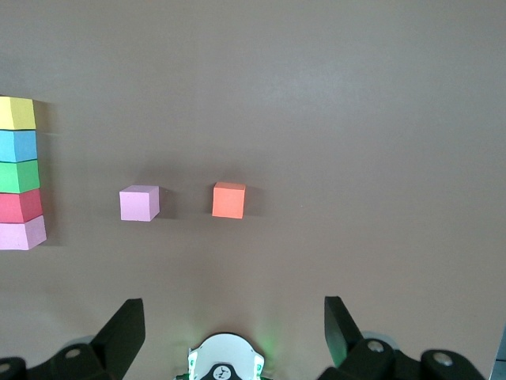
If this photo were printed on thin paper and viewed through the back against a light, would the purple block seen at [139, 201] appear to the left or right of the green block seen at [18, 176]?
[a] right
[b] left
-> b
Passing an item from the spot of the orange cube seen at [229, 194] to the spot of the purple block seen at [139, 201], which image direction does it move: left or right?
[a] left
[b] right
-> a
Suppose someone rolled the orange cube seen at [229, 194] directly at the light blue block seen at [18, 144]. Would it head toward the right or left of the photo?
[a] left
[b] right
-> a
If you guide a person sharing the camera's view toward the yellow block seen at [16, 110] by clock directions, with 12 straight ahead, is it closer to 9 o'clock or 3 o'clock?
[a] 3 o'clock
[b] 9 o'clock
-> b
